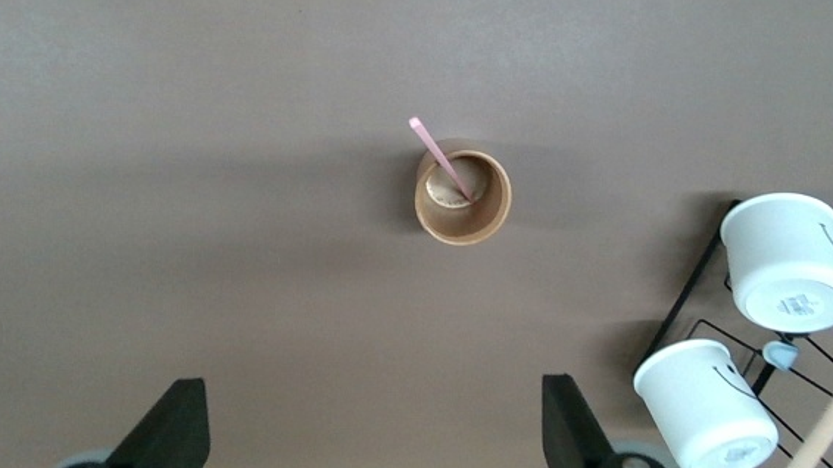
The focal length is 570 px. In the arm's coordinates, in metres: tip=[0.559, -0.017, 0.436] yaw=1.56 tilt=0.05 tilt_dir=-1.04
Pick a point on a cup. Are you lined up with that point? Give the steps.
Cup: at (788, 262)
Going straight down, the gripper lands at: (414, 188)
Gap right in the picture ≈ 0.297 m
Gap up in the picture ≈ -0.051 m
Picture right, in the arm's axes = (cos(yaw), sin(yaw)) = (cos(1.56), sin(1.56)) = (0.011, 1.000)
Picture up, in the arm's axes = (-sin(yaw), cos(yaw)) = (-1.000, 0.011)
Move = gap right × picture right + gap up × picture up = 0.297 × (0.011, 1.000) + (-0.051) × (-1.000, 0.011) = (0.054, 0.296) m
New position = tip + move = (0.559, -0.017) + (0.054, 0.296) = (0.613, 0.279) m
Length of the move = √(0.054² + 0.296²) = 0.301 m
Lined up (within 0.02 m)? 0.301 ≥ 0.02, so no
